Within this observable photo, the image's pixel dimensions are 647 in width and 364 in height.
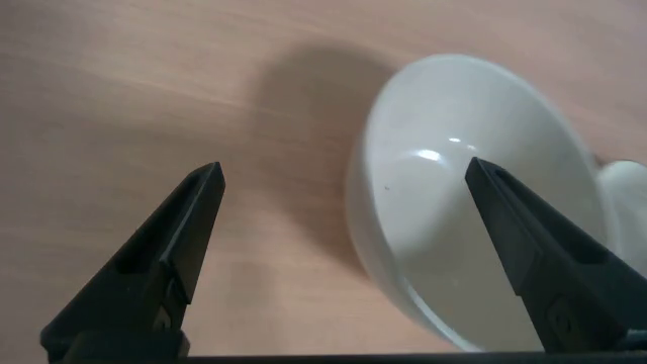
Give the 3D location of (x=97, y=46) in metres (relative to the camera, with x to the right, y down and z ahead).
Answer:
(-0.104, -0.064, 0.150)

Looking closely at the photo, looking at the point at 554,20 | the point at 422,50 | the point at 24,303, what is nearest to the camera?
the point at 24,303

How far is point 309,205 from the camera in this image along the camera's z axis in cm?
16.3

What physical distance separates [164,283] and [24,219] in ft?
0.27

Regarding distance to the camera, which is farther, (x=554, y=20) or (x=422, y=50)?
(x=554, y=20)

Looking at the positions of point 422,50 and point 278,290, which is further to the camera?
point 422,50

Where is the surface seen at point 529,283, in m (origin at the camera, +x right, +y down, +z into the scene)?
(0.056, 0.027, 0.088)

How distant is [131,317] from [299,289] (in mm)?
89

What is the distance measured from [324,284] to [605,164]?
0.30m

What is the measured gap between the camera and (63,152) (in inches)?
5.08

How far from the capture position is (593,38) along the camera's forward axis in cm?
39.0

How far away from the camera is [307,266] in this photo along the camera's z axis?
0.15 meters

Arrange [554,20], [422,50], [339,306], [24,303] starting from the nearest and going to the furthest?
[24,303] < [339,306] < [422,50] < [554,20]

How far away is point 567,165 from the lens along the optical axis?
0.544 feet

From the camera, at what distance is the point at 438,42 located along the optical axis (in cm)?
25.5

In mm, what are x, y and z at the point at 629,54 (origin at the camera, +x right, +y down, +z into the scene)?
(394, -167, 416)

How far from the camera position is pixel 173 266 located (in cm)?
8.2

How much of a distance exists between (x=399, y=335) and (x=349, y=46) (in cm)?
17.4

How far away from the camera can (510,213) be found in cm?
9.7

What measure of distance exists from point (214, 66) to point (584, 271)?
171 mm

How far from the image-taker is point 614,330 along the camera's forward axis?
6.3cm

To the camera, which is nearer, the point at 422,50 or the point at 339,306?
the point at 339,306

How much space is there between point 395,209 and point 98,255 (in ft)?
0.45
